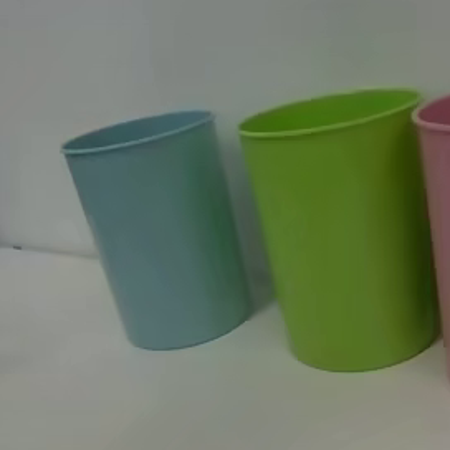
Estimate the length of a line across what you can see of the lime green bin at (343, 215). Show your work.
Physical size ~ 24.9 cm
Edge pixels: (326, 96), (371, 367)
Size in the image = sqrt((371 - 326)**2 + (367 - 96)**2) = 275 px
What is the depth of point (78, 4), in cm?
73.7
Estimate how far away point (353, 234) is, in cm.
50.8
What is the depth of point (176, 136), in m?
0.584
